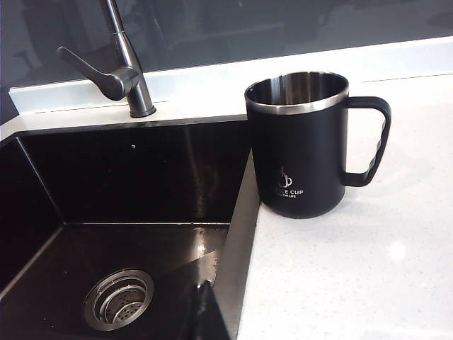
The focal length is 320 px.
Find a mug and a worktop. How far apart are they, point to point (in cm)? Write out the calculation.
Mug: at (300, 144), depth: about 25.3 cm
Worktop: at (367, 269), depth: about 23.7 cm
Offset in the image plane: about 10.3 cm
Depth offset = 25.3 - 23.7 = 1.6 cm
Distance = sqrt(offset in the image plane^2 + depth offset^2) = sqrt(10.3^2 + 1.6^2) = 10.4 cm
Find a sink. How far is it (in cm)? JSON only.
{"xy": [134, 212], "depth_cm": 58.2}
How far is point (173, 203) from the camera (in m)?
0.562
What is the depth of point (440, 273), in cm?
22.4
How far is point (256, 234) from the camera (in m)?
0.285
